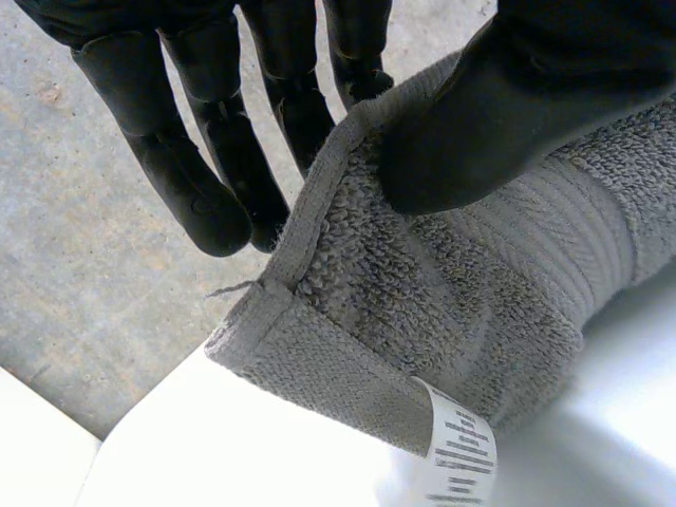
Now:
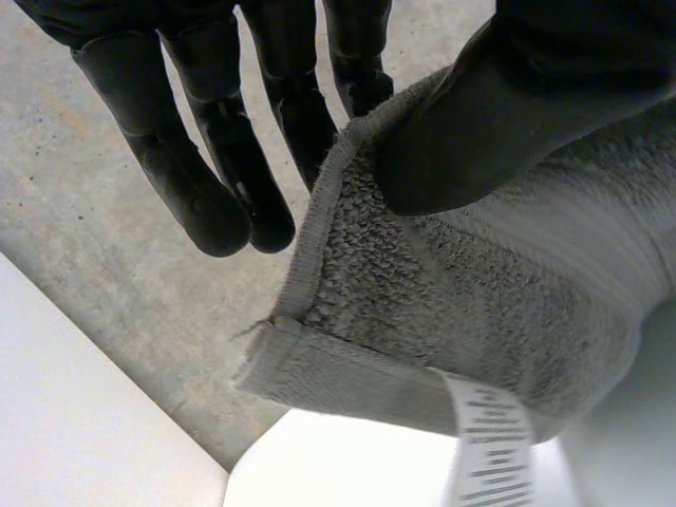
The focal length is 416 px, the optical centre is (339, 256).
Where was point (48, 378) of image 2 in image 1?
out of view
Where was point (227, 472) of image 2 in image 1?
[100, 441]
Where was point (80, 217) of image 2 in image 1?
out of view
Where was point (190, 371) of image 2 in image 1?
[52, 333]
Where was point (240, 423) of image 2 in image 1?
[115, 387]
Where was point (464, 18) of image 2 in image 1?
out of view
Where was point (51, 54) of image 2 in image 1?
out of view
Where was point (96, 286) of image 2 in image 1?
out of view
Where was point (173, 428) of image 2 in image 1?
[31, 397]
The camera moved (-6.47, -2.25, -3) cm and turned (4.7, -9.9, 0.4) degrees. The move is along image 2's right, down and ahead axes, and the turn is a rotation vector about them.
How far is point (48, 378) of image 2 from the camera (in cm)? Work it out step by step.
Same point in image 1: out of view, so can't triangulate
Depth ~ 53.0 cm
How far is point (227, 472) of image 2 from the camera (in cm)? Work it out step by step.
Same point in image 1: (100, 441)
Lens distortion: small
Without the rotation = (100, 441) rotated by (-4.7, 9.9, -0.4) degrees = (182, 468)
Disparity in x = 182 - 227 = -45 px
Pixels from centre = 182 - 339 = -157 px
Depth = (focal length * move right - pixels from centre * move ahead) / disparity = (416 * (-6.47) - (-157) * (-3)) / (-45) = (-2691.52 - 471) / (-45) = -3162.52 / (-45) = 70.3 cm
